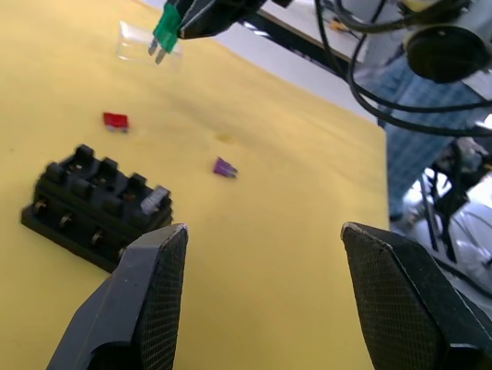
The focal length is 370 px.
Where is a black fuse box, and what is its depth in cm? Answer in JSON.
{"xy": [89, 208], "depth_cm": 17.8}
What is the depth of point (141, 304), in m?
0.061
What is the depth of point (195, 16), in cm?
14.5
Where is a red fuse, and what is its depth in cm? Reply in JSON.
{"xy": [114, 123], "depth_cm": 27.3}
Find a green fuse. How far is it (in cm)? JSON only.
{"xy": [168, 27], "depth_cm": 14.5}
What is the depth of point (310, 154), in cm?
37.4
